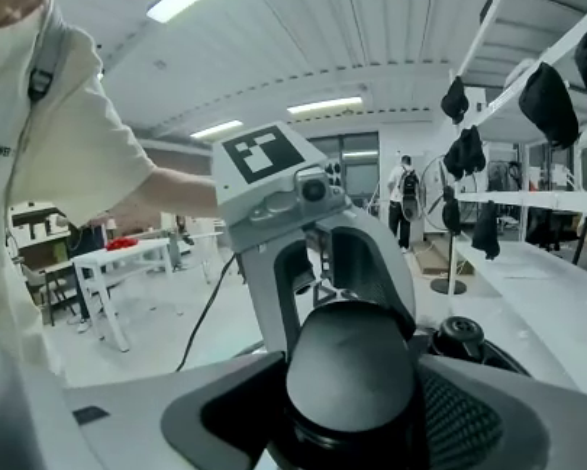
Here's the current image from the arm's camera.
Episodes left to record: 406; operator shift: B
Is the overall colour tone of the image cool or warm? Cool, slightly greenish
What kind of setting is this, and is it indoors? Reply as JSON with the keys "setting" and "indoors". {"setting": "workshop or lab-like room", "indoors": true}
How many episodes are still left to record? There are 406 episodes left to record.
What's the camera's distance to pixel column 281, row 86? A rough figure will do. Approximately 3.2 metres
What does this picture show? A wide-angle view of a bright workshop-like room, with a grey and white gripper device bearing a black-and-white square marker in front, a person in a pale short-sleeved top at the left, and black items hanging from a white rack at the right.
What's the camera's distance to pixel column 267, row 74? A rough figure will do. Approximately 3.0 metres
